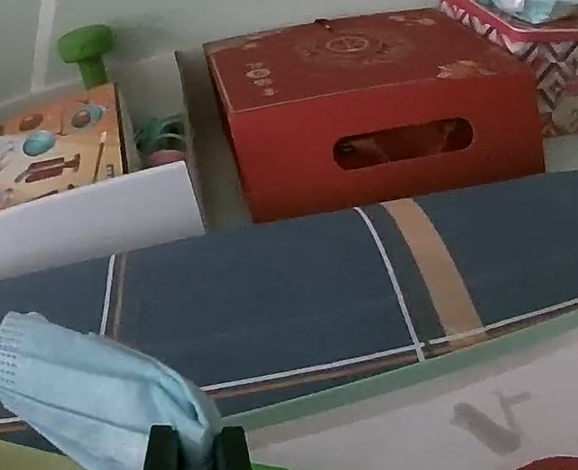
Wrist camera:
The extra depth of the plaid bed at pixel <311, 263> over the blue mask at pixel <106, 393> is 25.3 centimetres.
In terms of distance to the camera, between pixel <74, 17> and pixel <5, 259> the larger belongs to pixel <74, 17>.
In camera coordinates, pixel <78, 182> has a depth of 47.8 centimetres.
The distance between the lens and pixel <115, 0> is 62.0 centimetres.
